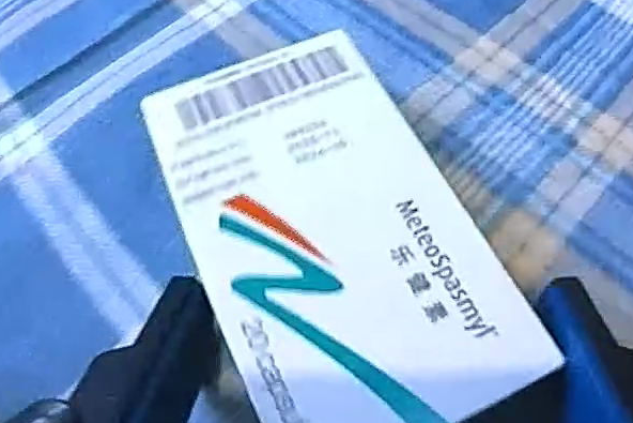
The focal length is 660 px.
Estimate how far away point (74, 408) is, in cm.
7.6
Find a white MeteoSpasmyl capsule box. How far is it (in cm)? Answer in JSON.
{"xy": [372, 319], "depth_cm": 10.5}
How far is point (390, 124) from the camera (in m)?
0.133
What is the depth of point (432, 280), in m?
0.110
